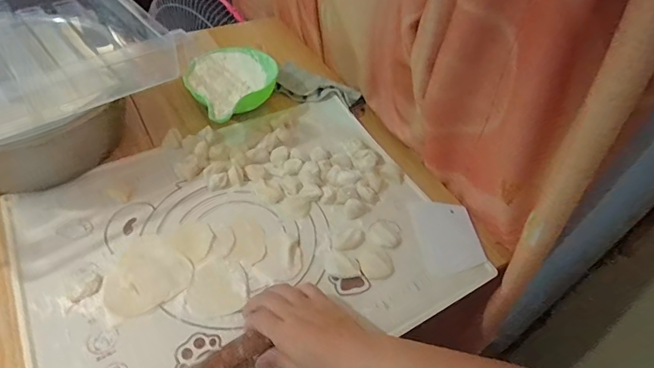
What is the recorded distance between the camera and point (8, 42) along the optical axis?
0.577m

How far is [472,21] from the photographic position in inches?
17.19

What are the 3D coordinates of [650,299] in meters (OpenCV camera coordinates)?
(0.491, 0.176, 0.646)

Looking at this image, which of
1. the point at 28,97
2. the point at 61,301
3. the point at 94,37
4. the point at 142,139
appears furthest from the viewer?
the point at 142,139

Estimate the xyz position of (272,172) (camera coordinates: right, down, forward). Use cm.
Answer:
(-7.9, -1.7, 62.0)

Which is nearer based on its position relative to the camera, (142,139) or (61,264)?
(61,264)

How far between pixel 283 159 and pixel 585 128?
1.241ft

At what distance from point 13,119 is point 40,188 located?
106 mm

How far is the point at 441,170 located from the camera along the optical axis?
61.4 centimetres

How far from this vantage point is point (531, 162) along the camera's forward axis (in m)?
0.496

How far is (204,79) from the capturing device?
69.9 cm

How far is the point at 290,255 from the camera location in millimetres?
528

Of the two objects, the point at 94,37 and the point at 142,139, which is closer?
the point at 94,37

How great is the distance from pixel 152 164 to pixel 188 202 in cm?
8.0

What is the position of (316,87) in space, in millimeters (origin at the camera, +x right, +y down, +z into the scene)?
(-18, -167, 735)

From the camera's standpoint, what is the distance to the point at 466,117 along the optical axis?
51.4 centimetres

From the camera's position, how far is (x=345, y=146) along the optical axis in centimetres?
66.9

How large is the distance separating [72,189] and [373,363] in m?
0.454

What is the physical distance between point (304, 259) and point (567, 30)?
36.3 centimetres

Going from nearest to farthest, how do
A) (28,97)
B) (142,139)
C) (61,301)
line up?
(61,301) < (28,97) < (142,139)

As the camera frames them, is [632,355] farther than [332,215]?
Yes

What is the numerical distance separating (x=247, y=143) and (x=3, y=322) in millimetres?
359

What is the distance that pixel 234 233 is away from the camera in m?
0.534
